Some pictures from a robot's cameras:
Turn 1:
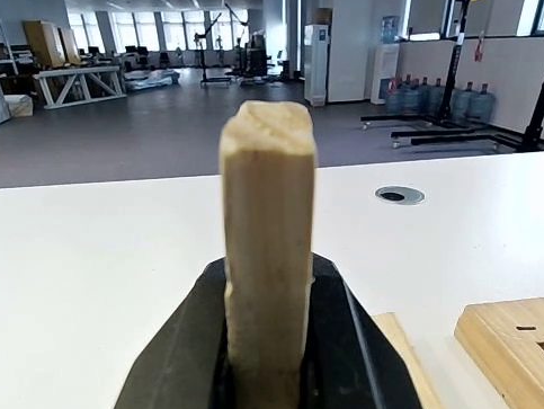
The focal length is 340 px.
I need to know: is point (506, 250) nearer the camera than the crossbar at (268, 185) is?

No.

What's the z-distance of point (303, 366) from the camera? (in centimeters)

6.0

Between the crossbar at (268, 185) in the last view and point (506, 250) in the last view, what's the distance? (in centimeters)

33.2

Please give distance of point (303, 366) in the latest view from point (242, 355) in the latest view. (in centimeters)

1.1

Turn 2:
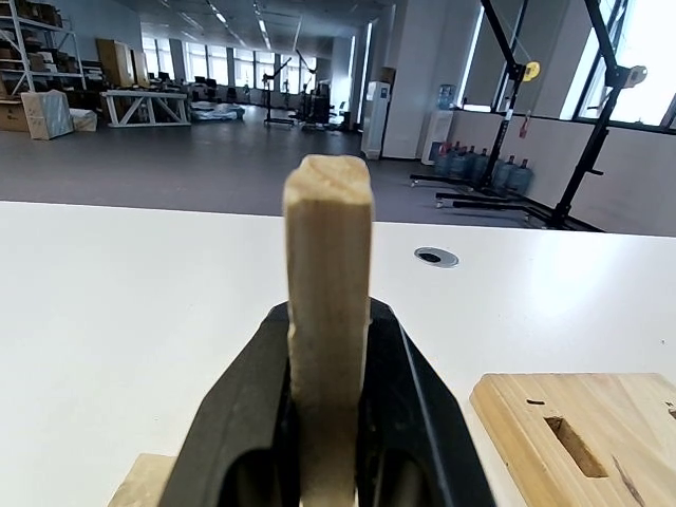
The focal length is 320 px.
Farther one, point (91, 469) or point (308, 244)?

point (91, 469)

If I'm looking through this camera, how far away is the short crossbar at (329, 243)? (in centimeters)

5.7

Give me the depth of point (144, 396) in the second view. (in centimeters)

20.0

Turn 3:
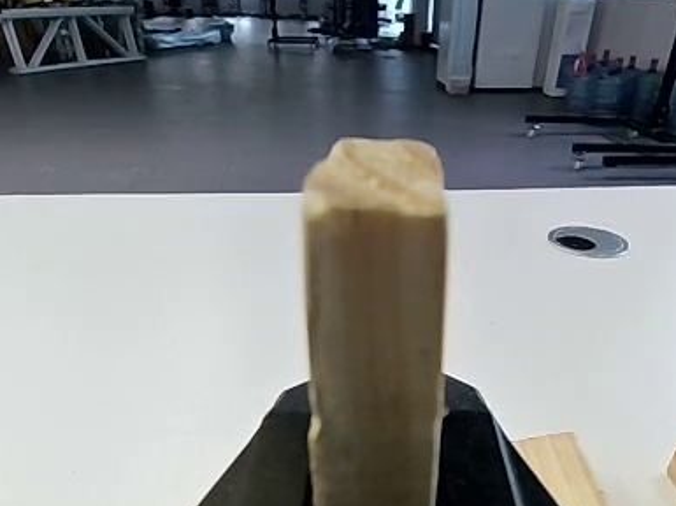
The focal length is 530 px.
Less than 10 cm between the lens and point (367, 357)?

Yes.

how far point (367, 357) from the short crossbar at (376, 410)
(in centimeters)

0.6

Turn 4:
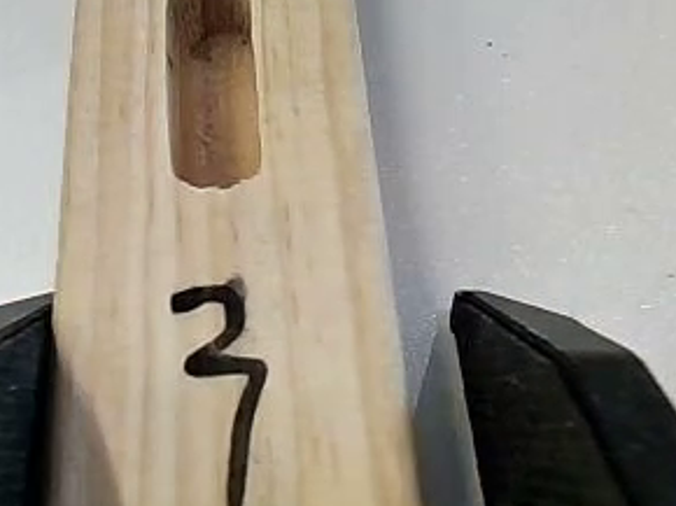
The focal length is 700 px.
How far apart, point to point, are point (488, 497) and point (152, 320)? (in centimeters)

4.6

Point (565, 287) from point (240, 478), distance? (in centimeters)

6.2

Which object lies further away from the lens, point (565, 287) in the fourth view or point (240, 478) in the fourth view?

point (565, 287) in the fourth view

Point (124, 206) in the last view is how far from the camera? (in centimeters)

9.0

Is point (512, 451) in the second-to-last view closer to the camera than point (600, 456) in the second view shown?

Yes.

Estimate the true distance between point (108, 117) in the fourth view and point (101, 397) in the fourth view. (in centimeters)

3.9

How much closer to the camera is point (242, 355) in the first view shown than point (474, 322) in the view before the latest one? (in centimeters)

23.5

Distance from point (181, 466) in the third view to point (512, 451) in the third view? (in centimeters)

17.4

